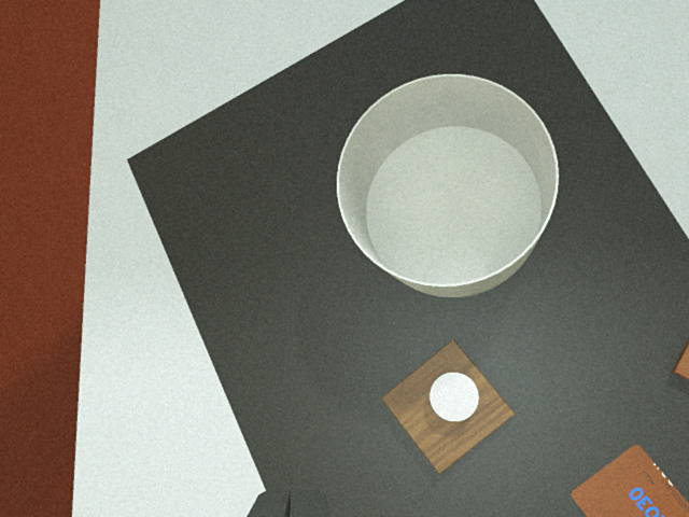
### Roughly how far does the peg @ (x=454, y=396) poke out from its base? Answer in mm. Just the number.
11

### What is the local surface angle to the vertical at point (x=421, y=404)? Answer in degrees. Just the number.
90

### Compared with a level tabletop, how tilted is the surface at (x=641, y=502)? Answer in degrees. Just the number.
0

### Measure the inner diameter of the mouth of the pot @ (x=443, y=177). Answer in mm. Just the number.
127

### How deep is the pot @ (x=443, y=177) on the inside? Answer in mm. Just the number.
77

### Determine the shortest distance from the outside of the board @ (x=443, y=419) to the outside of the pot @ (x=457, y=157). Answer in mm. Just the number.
29

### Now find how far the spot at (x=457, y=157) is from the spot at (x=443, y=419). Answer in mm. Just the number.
181

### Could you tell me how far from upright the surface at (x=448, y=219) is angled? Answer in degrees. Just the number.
90

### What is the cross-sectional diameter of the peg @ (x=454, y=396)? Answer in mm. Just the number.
31

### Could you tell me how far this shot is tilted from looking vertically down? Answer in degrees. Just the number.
16

